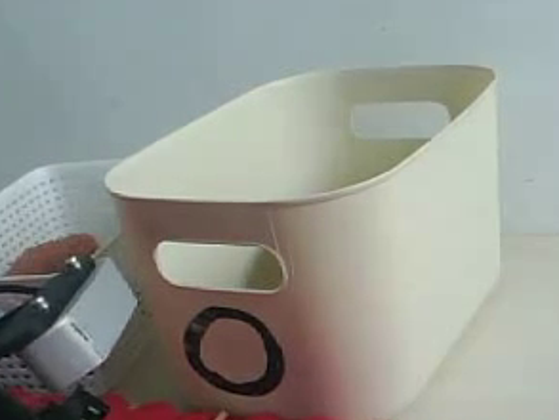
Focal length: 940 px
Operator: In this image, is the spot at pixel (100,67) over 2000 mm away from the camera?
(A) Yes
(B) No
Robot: B
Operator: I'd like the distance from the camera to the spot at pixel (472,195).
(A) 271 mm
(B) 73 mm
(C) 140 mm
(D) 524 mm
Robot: D
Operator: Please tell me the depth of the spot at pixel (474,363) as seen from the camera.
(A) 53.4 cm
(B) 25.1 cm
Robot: A
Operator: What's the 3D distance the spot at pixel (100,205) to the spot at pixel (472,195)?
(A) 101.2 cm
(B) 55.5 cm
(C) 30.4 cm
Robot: C
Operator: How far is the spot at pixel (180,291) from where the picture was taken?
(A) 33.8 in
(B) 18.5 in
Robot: B
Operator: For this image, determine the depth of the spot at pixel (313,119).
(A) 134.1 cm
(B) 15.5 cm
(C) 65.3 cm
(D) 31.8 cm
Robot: C
